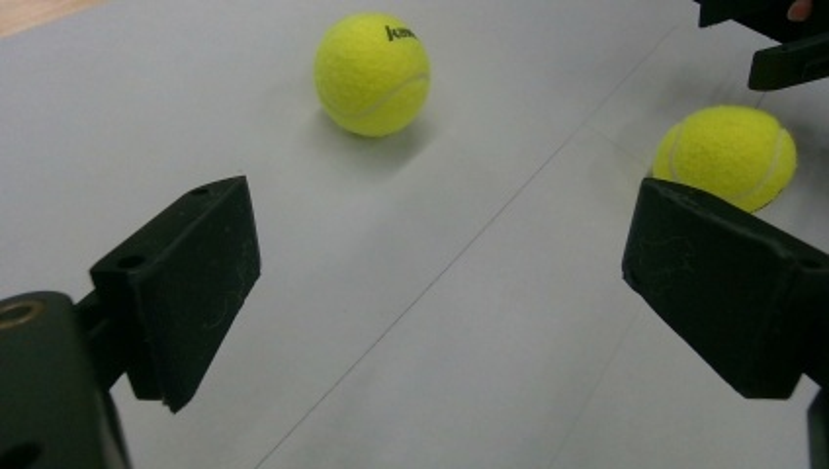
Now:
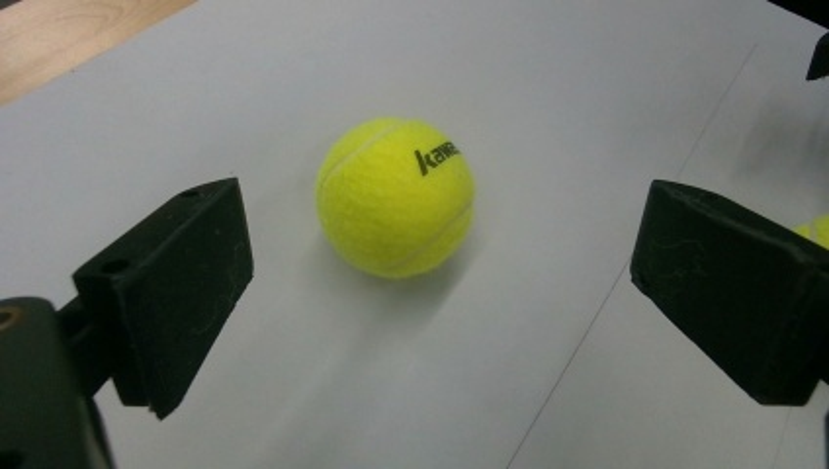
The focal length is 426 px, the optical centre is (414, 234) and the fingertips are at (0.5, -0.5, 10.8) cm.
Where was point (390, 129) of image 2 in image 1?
[369, 14]
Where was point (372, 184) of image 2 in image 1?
[354, 43]
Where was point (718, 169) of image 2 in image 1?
[635, 106]
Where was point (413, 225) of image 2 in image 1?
[381, 74]
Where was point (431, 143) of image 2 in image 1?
[397, 24]
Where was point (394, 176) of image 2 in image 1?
[370, 39]
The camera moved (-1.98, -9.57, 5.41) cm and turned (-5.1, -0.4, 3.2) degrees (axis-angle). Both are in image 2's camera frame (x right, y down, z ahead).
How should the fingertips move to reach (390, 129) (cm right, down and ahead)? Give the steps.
Match in image 1: (369, 14)
Lens distortion: small
Without the rotation = (369, 14) rotated by (5.1, 0.4, -3.2) degrees = (356, -33)
Disparity in y = -33 - 129 = -162 px
Pixels from centre = -33 - 234 = -267 px
Depth = (focal length * move down - pixels from centre * move ahead) / disparity = (426 * (-9.57) - (-267) * 5.41) / (-162) = (-4076.82 - (-1444.47)) / (-162) = -2632.35 / (-162) = 16.2 cm
Right of the camera = (x - centre x) * depth / focal length = (390 - 414) * 16.2 / 426 = -0.9 cm
Down from the camera = (y - centre y) * depth / focal length = (129 - 234) * 16.2 / 426 = -4.0 cm
From the fingertips = (right, down, depth) - fingertips = (-0.9, -4.0, 16.2) - (0.5, -0.5, 10.8) = (-1.4, -3.5, 5.4) cm
Would the fingertips close on that exact spot? no
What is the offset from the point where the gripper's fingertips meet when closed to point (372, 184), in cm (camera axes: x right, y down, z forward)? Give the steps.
Match in image 1: (354, 43)
Lens distortion: small
Without the rotation = (354, 43) rotated by (5.1, 0.4, -3.2) degrees = (342, 0)
Disparity in y = 0 - 184 = -184 px
Pixels from centre = 0 - 234 = -234 px
Depth = (focal length * move down - pixels from centre * move ahead) / disparity = (426 * (-9.57) - (-234) * 5.41) / (-184) = (-4076.82 - (-1265.94)) / (-184) = -2810.88 / (-184) = 15.3 cm
Right of the camera = (x - centre x) * depth / focal length = (372 - 414) * 15.3 / 426 = -1.5 cm
Down from the camera = (y - centre y) * depth / focal length = (184 - 234) * 15.3 / 426 = -1.8 cm
From the fingertips = (right, down, depth) - fingertips = (-1.5, -1.8, 15.3) - (0.5, -0.5, 10.8) = (-2.0, -1.3, 4.5) cm
Would the fingertips close on that exact spot? no
